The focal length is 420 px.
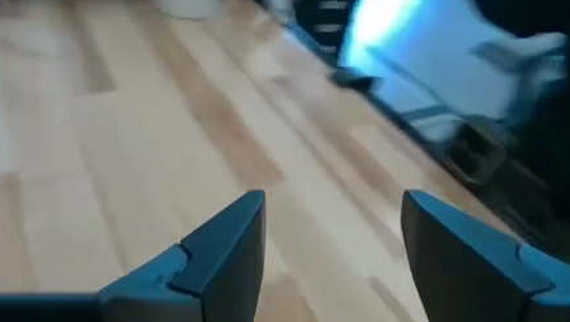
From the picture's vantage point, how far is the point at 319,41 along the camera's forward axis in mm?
761

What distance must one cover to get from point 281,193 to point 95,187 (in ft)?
0.44

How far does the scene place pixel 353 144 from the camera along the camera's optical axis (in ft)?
1.29

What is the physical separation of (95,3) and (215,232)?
54.5cm

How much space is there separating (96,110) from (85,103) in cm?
1.5

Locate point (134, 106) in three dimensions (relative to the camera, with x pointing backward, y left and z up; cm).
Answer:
(-38.2, 13.5, 5.0)

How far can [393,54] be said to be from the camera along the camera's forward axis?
2.59 m

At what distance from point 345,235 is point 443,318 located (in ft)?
0.74

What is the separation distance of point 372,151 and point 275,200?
0.12 metres

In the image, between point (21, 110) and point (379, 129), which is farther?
point (379, 129)

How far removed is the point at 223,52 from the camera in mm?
484

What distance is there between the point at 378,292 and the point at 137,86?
28.7 cm

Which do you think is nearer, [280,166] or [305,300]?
[305,300]

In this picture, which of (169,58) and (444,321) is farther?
(169,58)

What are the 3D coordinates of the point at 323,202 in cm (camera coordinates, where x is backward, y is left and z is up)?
(-32.8, -3.0, -3.2)

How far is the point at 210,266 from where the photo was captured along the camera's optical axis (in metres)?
0.07

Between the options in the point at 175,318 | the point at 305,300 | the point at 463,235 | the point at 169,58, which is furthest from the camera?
the point at 169,58

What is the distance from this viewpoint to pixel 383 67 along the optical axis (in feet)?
8.14

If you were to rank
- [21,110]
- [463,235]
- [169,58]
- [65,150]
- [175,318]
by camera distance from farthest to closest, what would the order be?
[169,58], [21,110], [65,150], [463,235], [175,318]

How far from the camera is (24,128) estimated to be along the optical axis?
13.24 inches

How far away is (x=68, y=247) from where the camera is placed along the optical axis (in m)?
0.27

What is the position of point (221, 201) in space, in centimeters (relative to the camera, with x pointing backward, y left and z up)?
(-31.3, 4.6, -2.9)

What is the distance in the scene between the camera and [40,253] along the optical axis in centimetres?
25.9
